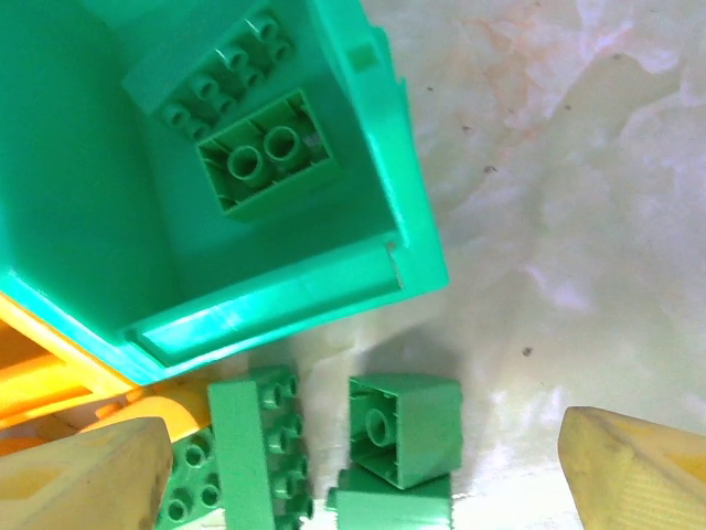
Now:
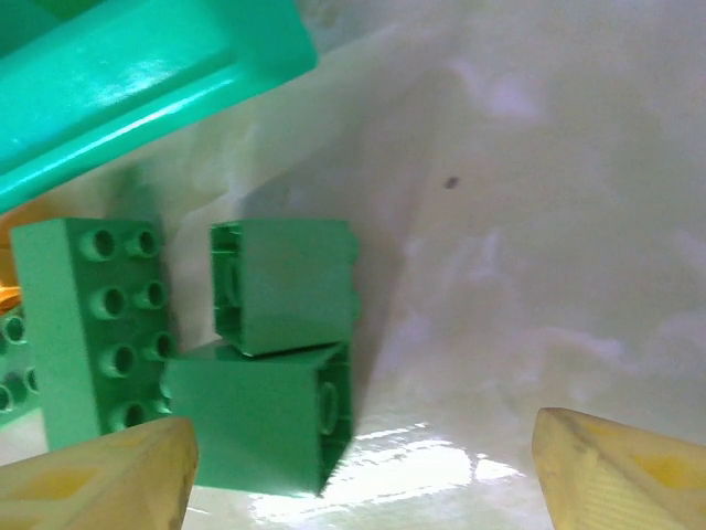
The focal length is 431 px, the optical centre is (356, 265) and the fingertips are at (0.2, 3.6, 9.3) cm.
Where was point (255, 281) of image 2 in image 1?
[407, 436]
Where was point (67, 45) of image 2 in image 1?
[289, 278]
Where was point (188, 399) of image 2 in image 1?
[353, 521]
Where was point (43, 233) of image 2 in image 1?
[236, 389]
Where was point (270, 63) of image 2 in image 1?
[424, 290]
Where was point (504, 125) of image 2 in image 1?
[565, 314]
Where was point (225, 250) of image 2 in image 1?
[359, 396]
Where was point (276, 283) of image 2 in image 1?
[417, 435]
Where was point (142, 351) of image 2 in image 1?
[293, 473]
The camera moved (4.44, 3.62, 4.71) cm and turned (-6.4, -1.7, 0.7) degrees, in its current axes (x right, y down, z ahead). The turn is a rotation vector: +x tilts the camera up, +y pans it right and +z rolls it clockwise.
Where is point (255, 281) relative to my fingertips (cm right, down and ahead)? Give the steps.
Same point in image 1: (407, 436)
Lens distortion: small
Without the rotation = (407, 436) rotated by (6.4, 1.7, -0.7) degrees = (420, 382)
Disparity in x = 420 - 255 = 165 px
Pixels from centre = 420 - 356 = 64 px
Depth = (focal length * move right - pixels from centre * move ahead) / disparity = (431 * 4.44 - 64 * 4.71) / 165 = (1913.64 - 301.44) / 165 = 1612.2 / 165 = 9.8 cm
Right of the camera = (x - centre x) * depth / focal length = (255 - 356) * 9.8 / 431 = -2.3 cm
Down from the camera = (y - centre y) * depth / focal length = (281 - 265) * 9.8 / 431 = 0.4 cm
Offset = (right, down, depth) - fingertips = (-2.3, 0.4, 9.8) - (0.2, 3.6, 9.3) = (-2.5, -3.2, 0.5) cm
Between the fingers? no
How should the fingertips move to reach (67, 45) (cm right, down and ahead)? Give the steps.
Same point in image 1: (289, 278)
Lens distortion: small
Without the rotation = (289, 278) rotated by (6.4, 1.7, -0.7) degrees = (302, 231)
Disparity in x = 302 - 67 = 235 px
Pixels from centre = 302 - 356 = -54 px
Depth = (focal length * move right - pixels from centre * move ahead) / disparity = (431 * 4.44 - (-54) * 4.71) / 235 = (1913.64 - (-254.34)) / 235 = 2167.98 / 235 = 9.2 cm
Right of the camera = (x - centre x) * depth / focal length = (67 - 356) * 9.2 / 431 = -6.2 cm
Down from the camera = (y - centre y) * depth / focal length = (45 - 265) * 9.2 / 431 = -4.7 cm
Offset = (right, down, depth) - fingertips = (-6.2, -4.7, 9.2) - (0.2, 3.6, 9.3) = (-6.4, -8.3, -0.1) cm
Between the fingers? no
